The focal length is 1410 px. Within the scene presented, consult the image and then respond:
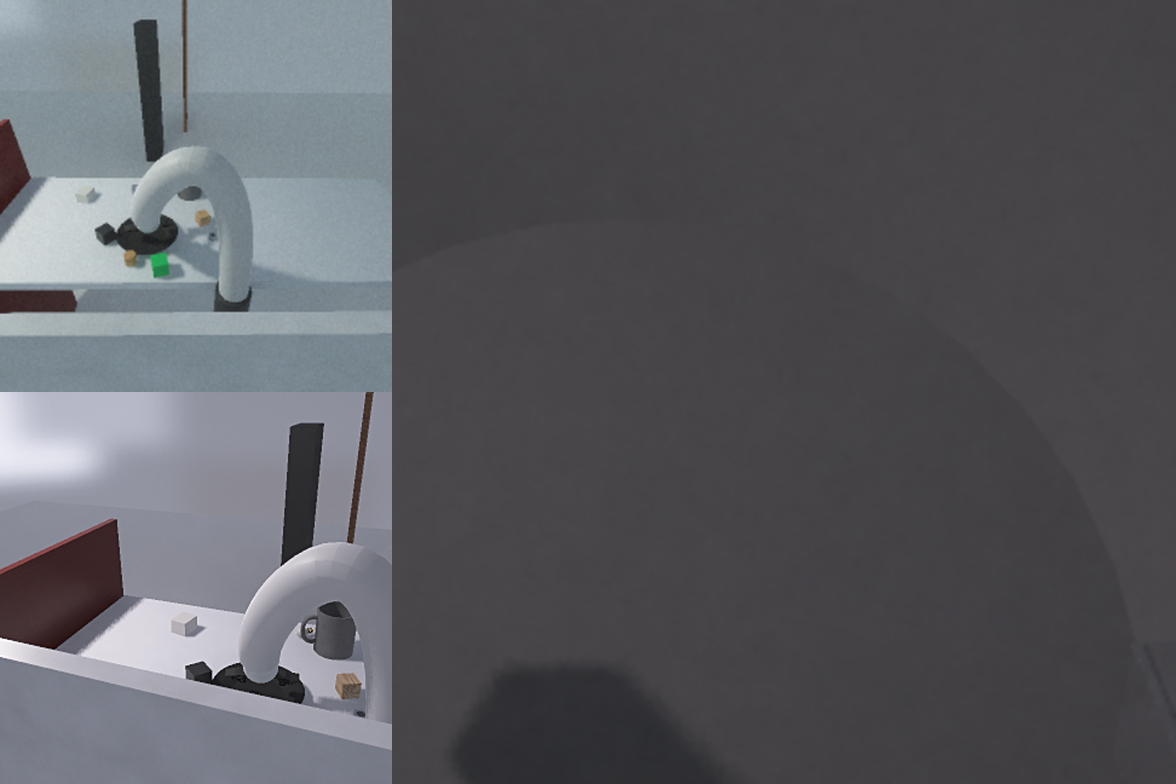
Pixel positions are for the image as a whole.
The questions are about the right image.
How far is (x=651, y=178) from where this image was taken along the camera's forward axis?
5.65 inches

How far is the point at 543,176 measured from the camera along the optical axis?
0.467 feet

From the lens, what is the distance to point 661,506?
141 millimetres

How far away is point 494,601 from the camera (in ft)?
0.455

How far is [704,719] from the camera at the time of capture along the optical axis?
13.9 cm

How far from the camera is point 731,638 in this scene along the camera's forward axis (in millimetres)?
140

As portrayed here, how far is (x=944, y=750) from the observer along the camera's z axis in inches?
5.54
